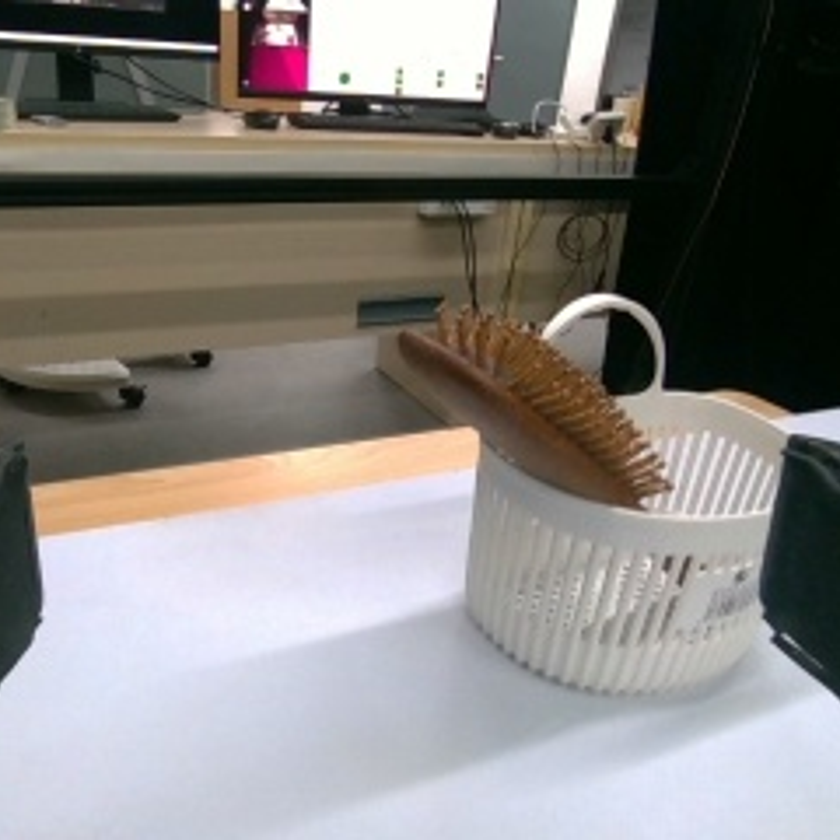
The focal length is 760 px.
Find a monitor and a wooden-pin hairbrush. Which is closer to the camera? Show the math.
Monitor: pixel (365, 57), depth ≈ 174.0 cm
Wooden-pin hairbrush: pixel (544, 411), depth ≈ 28.2 cm
Compare the depths: 28.2 < 174.0
Closer: wooden-pin hairbrush
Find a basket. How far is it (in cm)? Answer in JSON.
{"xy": [610, 586], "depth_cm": 31.6}
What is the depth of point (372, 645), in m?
0.369
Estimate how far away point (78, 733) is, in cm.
31.0
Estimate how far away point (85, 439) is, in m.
1.837
